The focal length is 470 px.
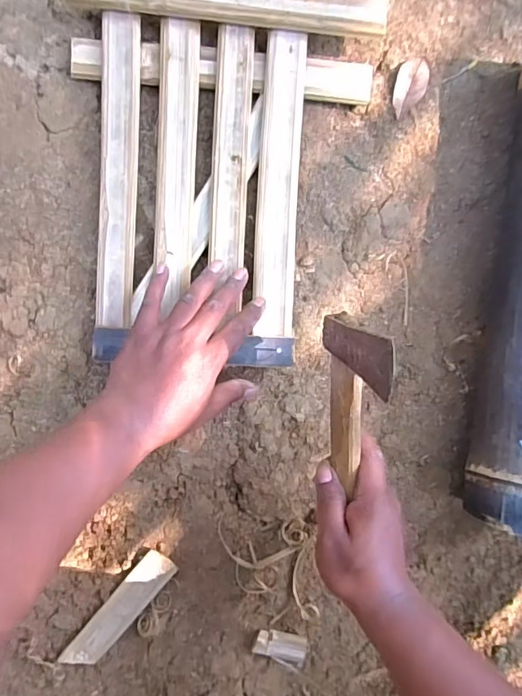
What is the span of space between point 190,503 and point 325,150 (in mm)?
397

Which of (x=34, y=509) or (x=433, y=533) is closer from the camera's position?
(x=34, y=509)

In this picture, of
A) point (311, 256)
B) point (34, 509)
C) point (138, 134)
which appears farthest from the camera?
point (311, 256)

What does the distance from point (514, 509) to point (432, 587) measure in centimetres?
16.0

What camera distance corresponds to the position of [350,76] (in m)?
0.474

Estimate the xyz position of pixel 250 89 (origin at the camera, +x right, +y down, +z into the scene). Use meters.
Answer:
(-0.010, -0.249, 0.455)

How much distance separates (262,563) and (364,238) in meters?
0.364

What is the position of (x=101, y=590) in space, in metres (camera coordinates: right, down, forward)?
(-0.167, 0.254, 0.494)

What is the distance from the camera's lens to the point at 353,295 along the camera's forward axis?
19.88 inches

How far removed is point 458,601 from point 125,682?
379mm

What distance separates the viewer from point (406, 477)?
527 mm

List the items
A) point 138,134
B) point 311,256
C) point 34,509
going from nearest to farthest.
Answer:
point 34,509 → point 138,134 → point 311,256

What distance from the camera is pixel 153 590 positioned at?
49.8 cm

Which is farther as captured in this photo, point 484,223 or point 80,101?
point 484,223

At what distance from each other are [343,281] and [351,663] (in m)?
0.423

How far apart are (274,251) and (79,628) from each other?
444 millimetres

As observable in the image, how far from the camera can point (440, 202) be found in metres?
0.509

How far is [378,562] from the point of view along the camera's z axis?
1.215 feet

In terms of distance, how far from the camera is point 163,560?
0.498 meters

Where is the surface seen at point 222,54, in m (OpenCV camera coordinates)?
(-0.037, -0.275, 0.443)

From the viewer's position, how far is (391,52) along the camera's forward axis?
0.492 m

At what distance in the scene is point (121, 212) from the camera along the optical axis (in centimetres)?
44.2
